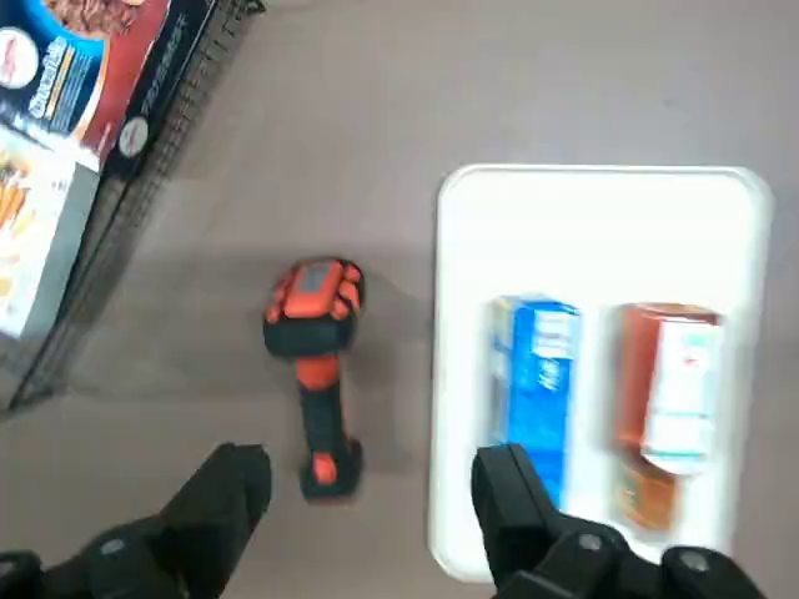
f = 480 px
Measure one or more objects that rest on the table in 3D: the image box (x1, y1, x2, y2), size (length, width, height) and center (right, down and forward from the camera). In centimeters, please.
1. red black cordless drill: [263, 258, 366, 500]; [18.6, 6.8, 9.7]; [-5.9, 6.3, 39.2] cm

